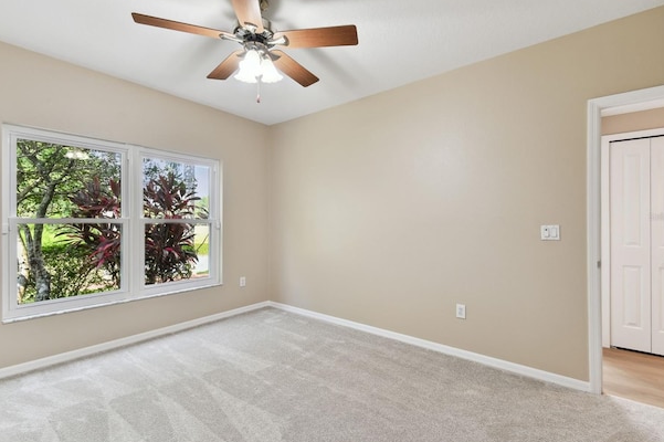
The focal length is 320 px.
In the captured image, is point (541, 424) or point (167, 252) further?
point (167, 252)

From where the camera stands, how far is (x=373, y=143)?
3433mm

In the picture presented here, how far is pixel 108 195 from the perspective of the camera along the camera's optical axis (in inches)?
122

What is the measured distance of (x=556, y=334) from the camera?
7.83 ft

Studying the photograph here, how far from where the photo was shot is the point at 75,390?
7.48 feet

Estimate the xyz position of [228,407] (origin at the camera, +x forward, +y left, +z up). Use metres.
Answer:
(2.08, 0.67, -1.20)

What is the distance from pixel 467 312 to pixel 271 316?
2341 mm

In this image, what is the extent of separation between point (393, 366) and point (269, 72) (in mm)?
2469

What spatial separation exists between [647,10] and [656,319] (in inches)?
103

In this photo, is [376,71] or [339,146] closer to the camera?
[376,71]

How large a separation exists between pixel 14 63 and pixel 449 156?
144 inches

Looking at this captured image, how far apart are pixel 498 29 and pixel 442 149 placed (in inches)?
39.8

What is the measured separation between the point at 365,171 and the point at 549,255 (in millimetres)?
1884

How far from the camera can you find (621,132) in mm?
3079

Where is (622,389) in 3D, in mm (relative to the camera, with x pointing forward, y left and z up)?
(2319, -2125, -1231)

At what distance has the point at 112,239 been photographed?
313 centimetres

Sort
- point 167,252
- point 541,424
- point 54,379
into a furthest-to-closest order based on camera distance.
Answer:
1. point 167,252
2. point 54,379
3. point 541,424

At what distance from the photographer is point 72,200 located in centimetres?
286

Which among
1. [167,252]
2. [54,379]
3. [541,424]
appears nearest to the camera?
[541,424]

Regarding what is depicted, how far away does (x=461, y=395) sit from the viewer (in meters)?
2.21

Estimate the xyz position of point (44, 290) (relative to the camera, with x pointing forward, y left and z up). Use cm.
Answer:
(275, 246, -59)

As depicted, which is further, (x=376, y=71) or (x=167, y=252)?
(x=167, y=252)

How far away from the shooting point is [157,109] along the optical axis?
3.36m
